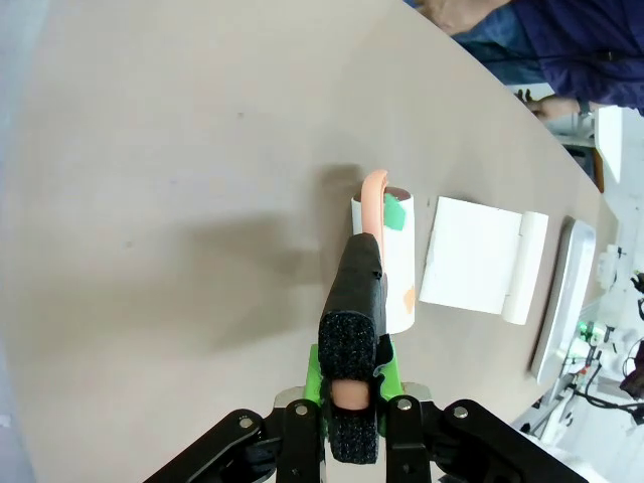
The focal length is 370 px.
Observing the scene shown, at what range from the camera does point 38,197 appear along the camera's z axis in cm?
14.4

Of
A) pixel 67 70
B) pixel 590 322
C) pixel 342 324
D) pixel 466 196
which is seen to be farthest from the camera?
pixel 590 322

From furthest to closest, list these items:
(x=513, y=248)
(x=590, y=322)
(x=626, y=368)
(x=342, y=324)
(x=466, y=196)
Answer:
(x=590, y=322) > (x=626, y=368) > (x=466, y=196) > (x=513, y=248) > (x=342, y=324)

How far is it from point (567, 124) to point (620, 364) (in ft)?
4.513

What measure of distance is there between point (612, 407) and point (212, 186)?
8.267 ft

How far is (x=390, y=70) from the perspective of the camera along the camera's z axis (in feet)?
0.876

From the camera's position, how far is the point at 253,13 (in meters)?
0.190

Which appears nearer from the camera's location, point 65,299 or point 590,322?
point 65,299

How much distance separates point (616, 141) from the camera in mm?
1032

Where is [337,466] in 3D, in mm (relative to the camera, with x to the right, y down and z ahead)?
(16, 224, 327)

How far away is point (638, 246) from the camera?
8.349 ft

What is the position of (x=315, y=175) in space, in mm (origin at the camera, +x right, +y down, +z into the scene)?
(-5, -48, 245)

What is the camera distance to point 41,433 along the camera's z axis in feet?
0.510

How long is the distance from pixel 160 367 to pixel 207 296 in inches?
2.16

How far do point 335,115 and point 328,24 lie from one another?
67mm

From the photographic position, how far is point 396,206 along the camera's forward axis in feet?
0.833

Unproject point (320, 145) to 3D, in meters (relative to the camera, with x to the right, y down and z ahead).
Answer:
(-0.001, -0.069, 0.242)

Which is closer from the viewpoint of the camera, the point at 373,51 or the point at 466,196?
the point at 373,51

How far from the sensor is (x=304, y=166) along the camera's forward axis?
23.8 centimetres

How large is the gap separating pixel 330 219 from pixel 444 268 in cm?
13.8

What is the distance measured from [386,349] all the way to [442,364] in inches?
12.27

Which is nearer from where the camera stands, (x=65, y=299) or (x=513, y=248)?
(x=65, y=299)

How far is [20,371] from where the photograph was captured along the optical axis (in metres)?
0.146
